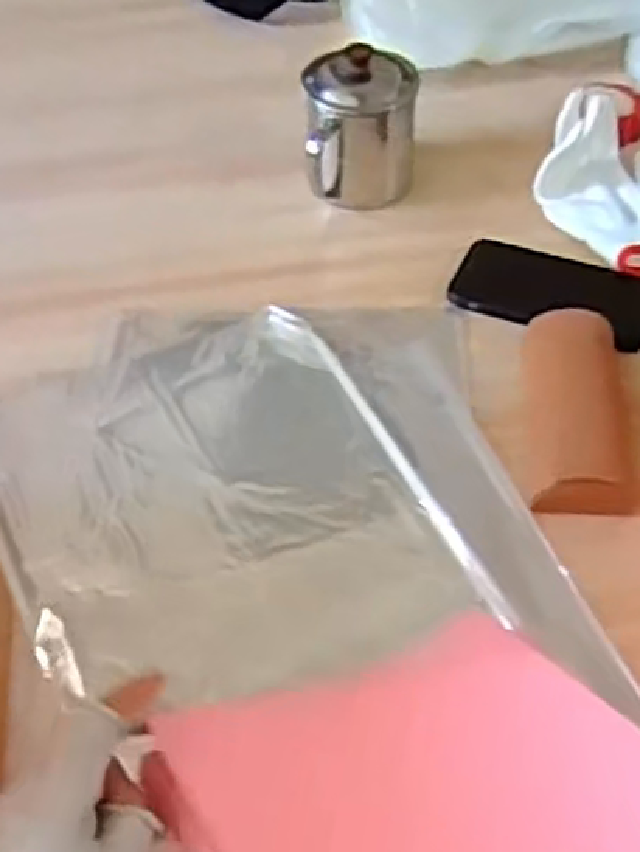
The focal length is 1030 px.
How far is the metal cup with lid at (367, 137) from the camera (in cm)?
83.5
